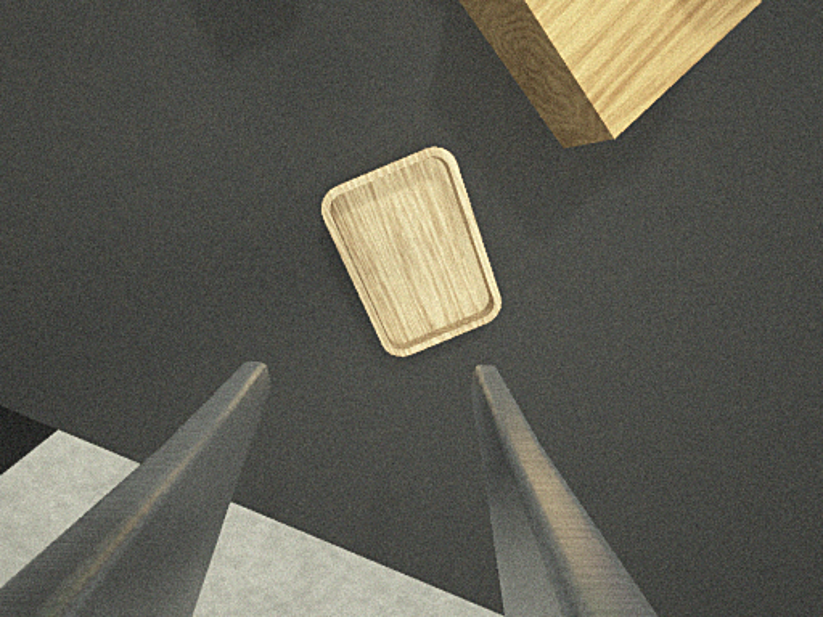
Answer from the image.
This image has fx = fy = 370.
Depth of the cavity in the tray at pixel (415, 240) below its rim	10 mm
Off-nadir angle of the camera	19°
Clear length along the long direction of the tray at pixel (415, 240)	91 mm
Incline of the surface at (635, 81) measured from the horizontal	0°
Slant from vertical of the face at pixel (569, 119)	0°
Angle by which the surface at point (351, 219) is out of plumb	90°
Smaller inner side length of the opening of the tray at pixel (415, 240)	64 mm
